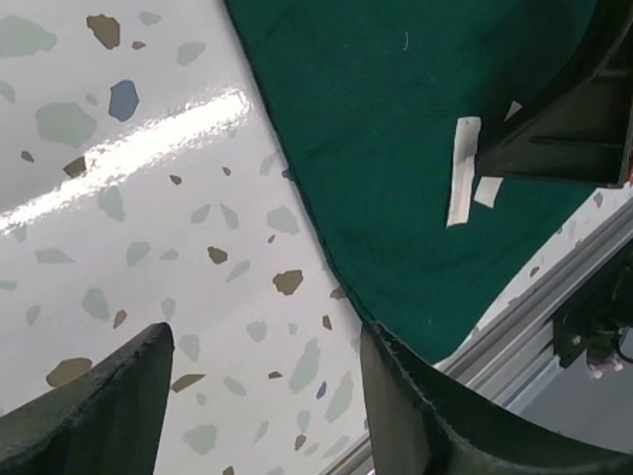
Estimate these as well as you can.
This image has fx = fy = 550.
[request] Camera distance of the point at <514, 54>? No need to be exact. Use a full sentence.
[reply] The point at <514, 54> lies at roughly 35 cm from the camera.
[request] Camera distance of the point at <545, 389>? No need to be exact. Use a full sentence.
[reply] The point at <545, 389> lies at roughly 54 cm from the camera.
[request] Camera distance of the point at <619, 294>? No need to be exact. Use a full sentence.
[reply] The point at <619, 294> lies at roughly 53 cm from the camera.
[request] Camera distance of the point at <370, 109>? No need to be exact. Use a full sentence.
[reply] The point at <370, 109> lies at roughly 29 cm from the camera.
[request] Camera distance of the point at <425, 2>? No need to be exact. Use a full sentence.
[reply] The point at <425, 2> lies at roughly 29 cm from the camera.
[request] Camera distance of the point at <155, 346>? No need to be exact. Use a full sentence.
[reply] The point at <155, 346> lies at roughly 13 cm from the camera.
